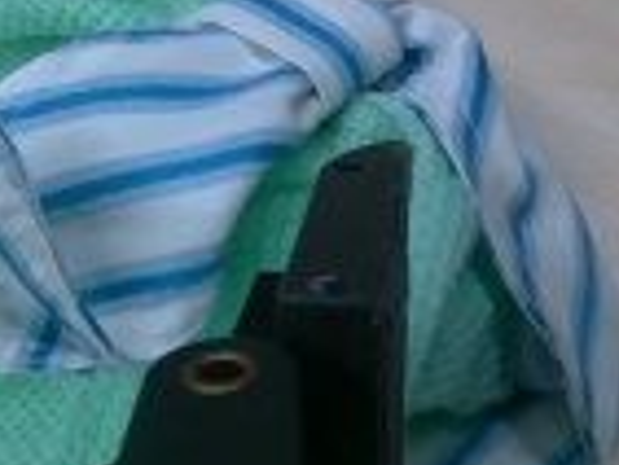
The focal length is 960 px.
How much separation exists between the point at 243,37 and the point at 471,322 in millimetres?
53

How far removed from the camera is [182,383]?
71 mm

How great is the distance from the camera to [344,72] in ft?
0.452

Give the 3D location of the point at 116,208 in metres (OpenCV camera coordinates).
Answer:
(-0.025, -0.003, 0.129)

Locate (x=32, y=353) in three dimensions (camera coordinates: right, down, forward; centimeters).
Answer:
(-3.6, 1.6, 13.4)

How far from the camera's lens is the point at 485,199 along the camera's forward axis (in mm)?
129

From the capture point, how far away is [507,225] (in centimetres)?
13.0

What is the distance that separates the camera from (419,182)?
0.430 ft

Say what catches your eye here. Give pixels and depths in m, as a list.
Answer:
- striped fabric (160,138): 0.131 m

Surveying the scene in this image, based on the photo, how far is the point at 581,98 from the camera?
0.570 ft

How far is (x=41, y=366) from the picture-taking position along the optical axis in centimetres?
13.4

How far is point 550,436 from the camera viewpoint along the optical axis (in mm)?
144

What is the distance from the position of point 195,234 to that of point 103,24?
62 mm
